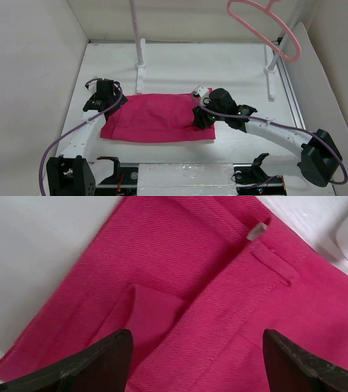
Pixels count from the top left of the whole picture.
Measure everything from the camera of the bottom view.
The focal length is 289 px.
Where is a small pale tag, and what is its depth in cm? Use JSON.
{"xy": [257, 232], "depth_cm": 21.7}
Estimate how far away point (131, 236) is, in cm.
20.8
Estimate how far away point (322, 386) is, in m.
0.076
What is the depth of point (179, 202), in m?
0.199
